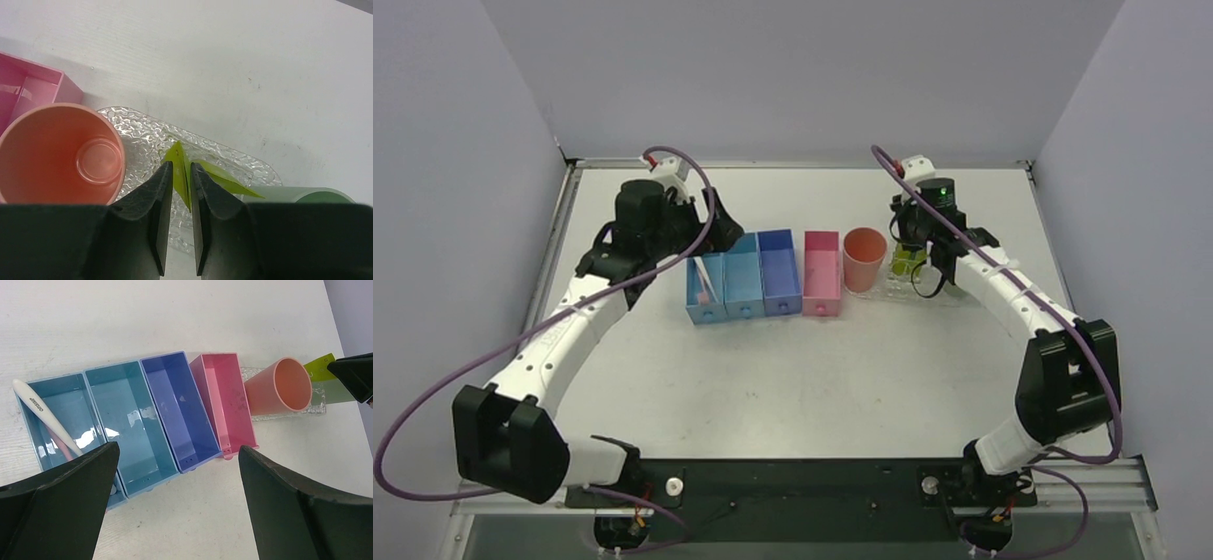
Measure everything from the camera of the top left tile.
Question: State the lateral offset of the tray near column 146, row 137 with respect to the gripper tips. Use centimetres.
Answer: left by 4.7 centimetres

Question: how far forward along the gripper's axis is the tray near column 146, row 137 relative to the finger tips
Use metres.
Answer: approximately 0.110 metres

